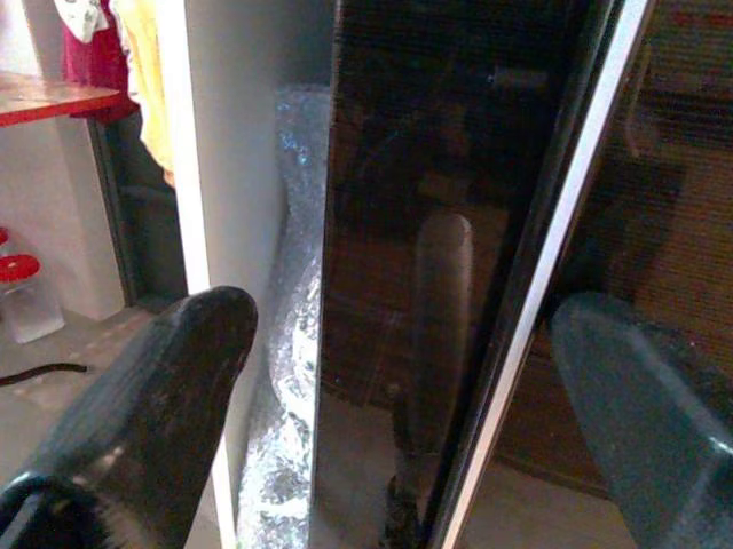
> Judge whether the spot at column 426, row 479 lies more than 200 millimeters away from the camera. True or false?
False
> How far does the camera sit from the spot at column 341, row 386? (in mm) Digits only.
130
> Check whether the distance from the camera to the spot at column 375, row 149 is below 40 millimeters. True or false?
False
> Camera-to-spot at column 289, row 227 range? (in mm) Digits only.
334
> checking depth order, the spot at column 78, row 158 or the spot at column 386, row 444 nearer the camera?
spot at column 386, row 444
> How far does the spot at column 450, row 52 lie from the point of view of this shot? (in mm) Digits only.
83
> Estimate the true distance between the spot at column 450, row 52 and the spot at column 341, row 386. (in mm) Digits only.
88
